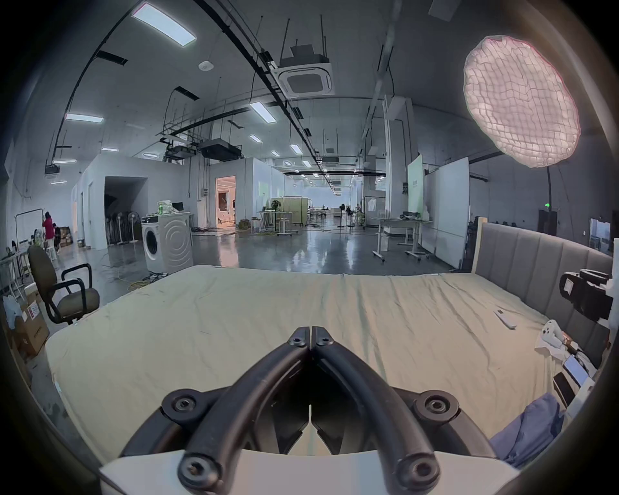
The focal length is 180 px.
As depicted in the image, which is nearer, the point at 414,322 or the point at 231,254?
the point at 414,322

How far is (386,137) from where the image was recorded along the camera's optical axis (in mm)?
5369

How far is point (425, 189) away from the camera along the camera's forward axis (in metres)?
3.587

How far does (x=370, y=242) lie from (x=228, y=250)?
11.583 ft

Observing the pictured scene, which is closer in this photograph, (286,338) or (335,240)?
(286,338)

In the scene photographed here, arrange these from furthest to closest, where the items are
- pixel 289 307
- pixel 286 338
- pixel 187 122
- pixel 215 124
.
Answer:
pixel 215 124
pixel 187 122
pixel 289 307
pixel 286 338

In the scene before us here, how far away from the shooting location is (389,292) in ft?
2.576

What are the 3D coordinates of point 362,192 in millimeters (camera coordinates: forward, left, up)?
(6846, -2068, 2183)

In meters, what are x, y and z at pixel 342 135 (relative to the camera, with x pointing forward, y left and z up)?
(6.925, -1.410, 4.901)

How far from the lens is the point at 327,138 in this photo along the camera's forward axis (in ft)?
23.641

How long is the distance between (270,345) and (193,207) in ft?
25.441

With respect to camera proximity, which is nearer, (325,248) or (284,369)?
(284,369)

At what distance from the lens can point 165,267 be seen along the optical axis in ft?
6.418

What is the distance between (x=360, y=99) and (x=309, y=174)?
3.627 m

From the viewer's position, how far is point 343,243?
15.094 ft

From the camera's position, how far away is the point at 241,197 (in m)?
6.871

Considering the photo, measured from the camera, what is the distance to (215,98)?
4.035 metres

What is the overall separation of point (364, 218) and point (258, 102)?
17.339ft

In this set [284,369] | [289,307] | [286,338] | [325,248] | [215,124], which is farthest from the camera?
[215,124]

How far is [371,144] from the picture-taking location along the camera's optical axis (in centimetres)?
630.3

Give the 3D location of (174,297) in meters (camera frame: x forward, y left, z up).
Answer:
(0.666, 0.609, -0.223)

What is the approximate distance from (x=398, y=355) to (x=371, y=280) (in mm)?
568

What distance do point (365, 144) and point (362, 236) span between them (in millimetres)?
4160
